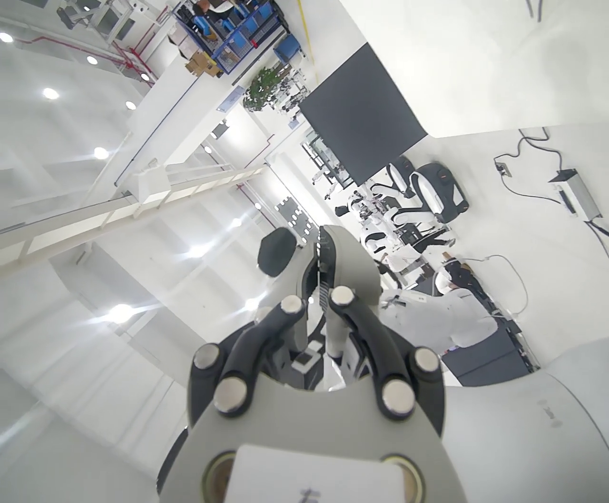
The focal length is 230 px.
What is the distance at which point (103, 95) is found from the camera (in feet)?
14.40

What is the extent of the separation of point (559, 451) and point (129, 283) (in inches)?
209.94

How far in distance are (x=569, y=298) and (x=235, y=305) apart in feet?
17.39

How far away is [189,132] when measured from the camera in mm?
4395

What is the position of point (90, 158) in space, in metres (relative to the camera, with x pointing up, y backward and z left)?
(1.572, -3.774, 4.226)

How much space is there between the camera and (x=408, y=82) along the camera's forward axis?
521mm

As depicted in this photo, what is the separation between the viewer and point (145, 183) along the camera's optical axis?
425.7cm

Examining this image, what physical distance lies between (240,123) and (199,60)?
2.67 meters

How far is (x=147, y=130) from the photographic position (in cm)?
444.6

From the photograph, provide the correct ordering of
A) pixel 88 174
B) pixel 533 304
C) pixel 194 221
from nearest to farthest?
1. pixel 533 304
2. pixel 88 174
3. pixel 194 221

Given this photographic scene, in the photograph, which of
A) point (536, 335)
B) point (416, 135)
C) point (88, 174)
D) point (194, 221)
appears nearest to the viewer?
point (416, 135)

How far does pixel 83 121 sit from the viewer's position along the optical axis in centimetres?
384.4

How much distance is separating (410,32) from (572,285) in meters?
2.29

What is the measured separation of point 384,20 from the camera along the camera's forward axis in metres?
0.43

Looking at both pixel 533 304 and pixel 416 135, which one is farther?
pixel 533 304

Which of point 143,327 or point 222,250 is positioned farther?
point 222,250

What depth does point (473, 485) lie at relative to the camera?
252 millimetres

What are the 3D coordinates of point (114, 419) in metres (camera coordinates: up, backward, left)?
(-2.418, -2.771, 2.828)

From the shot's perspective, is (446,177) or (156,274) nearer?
(446,177)

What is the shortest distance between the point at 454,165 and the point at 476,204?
47.2 centimetres

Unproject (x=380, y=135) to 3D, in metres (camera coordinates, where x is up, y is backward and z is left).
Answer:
(0.804, -1.695, -0.468)

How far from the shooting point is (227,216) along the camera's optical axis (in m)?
6.27

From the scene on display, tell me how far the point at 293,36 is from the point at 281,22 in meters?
0.41
